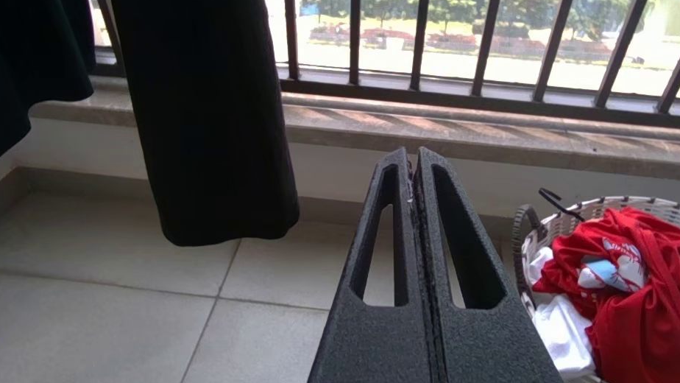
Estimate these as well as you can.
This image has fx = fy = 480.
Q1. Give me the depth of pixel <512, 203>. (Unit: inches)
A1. ~40.2 inches

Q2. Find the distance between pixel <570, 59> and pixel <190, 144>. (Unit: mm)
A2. ~830 millimeters

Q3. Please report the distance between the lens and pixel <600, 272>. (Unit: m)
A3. ~0.546 meters

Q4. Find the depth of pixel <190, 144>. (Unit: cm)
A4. ~38.5 centimeters

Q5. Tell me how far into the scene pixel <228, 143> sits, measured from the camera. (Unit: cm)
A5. ~38.3 centimeters

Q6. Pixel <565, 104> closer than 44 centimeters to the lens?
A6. No

